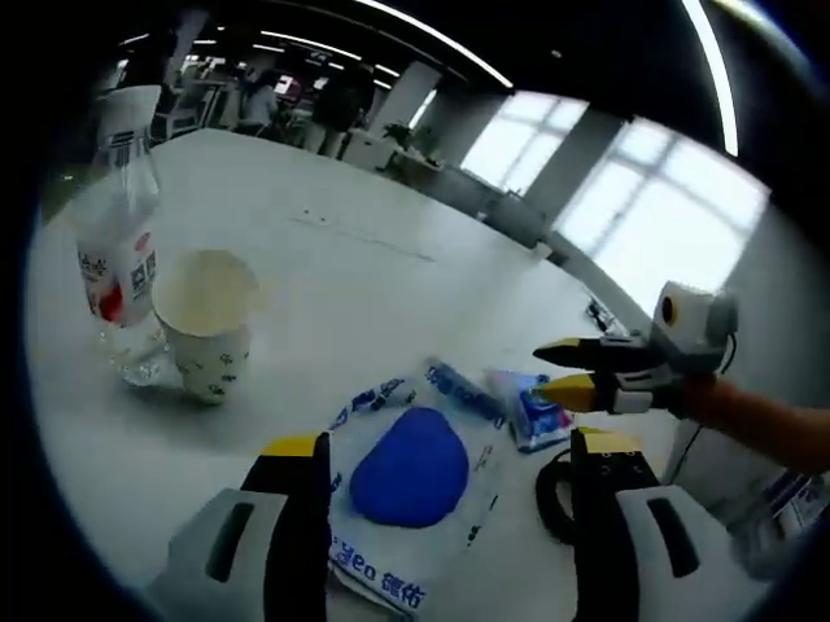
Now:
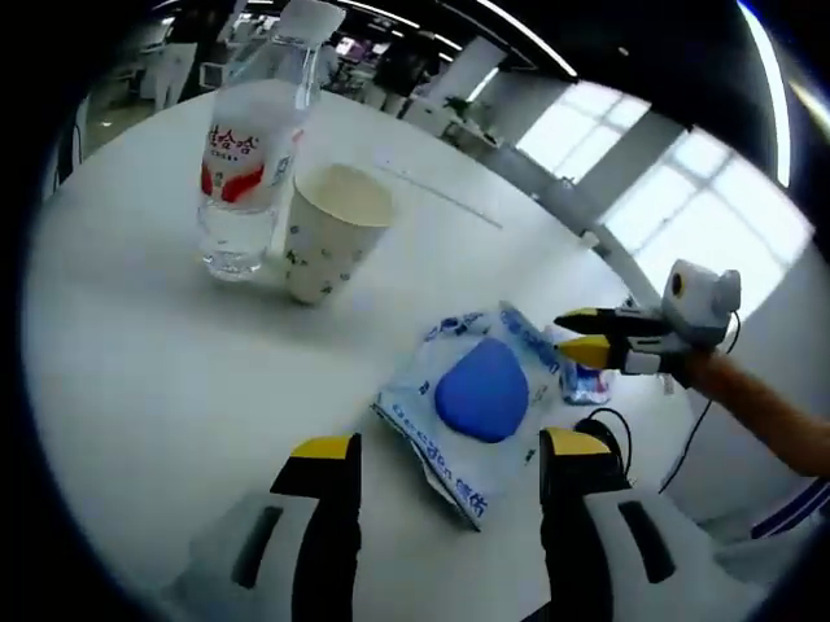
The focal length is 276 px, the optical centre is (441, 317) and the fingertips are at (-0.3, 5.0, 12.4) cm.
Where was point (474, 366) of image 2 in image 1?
[396, 444]
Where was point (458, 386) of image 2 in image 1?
[377, 474]
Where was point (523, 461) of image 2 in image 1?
[465, 541]
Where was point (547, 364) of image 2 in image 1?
[491, 419]
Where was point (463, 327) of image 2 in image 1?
[381, 400]
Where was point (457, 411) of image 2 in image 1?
[378, 503]
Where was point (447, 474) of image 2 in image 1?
[370, 572]
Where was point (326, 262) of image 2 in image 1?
[201, 371]
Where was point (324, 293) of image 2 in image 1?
[219, 394]
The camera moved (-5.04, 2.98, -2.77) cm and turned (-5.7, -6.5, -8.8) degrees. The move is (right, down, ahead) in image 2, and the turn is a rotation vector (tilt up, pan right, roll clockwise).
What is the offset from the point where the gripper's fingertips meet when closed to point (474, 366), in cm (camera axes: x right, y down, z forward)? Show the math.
Match in image 1: (396, 444)
Lens distortion: too large to triangulate
Depth by eye ≈ 21.9 cm
Right of the camera = (x - centre x) * depth / focal length = (474 - 441) * 21.9 / 276 = 2.6 cm
Down from the camera = (y - centre y) * depth / focal length = (366 - 317) * 21.9 / 276 = 3.9 cm
Offset = (right, down, depth) - fingertips = (2.6, 3.9, 21.9) - (-0.3, 5.0, 12.4) = (2.9, -1.1, 9.5) cm
Would closing now pinch that exact spot? no
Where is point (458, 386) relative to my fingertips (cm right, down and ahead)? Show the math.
Match in image 1: (377, 474)
Lens distortion: too large to triangulate
Depth by eye ≈ 19.6 cm
Right of the camera = (x - centre x) * depth / focal length = (458 - 441) * 19.6 / 276 = 1.2 cm
Down from the camera = (y - centre y) * depth / focal length = (386 - 317) * 19.6 / 276 = 4.9 cm
Offset = (right, down, depth) - fingertips = (1.2, 4.9, 19.6) - (-0.3, 5.0, 12.4) = (1.5, -0.1, 7.2) cm
Would closing now pinch that exact spot? no
